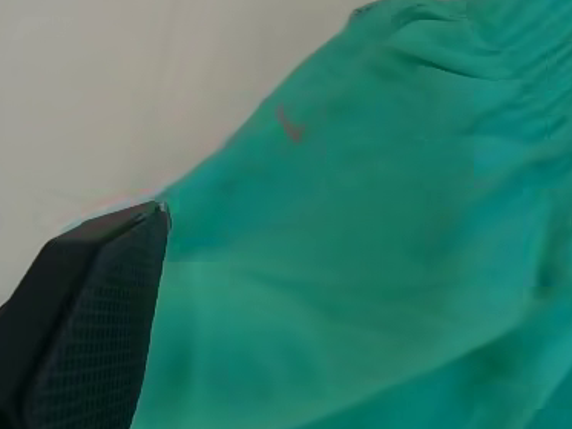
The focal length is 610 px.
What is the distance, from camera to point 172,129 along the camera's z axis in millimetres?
323

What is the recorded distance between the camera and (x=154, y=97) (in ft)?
1.101

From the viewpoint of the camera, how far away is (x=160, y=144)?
0.321 m

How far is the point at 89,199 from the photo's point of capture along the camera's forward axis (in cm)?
32.0

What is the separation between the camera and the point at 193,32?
346 mm

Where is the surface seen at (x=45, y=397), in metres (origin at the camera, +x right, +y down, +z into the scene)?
(-0.024, 0.018, 0.063)

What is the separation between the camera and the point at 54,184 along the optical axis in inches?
13.00

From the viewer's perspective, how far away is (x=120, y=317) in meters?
0.083

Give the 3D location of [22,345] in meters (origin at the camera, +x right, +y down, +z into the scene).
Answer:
(-0.027, 0.013, 0.064)

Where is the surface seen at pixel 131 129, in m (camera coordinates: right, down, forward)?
(-0.084, -0.047, 0.331)

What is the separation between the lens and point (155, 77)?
13.42 inches

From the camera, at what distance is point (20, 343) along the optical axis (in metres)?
0.065
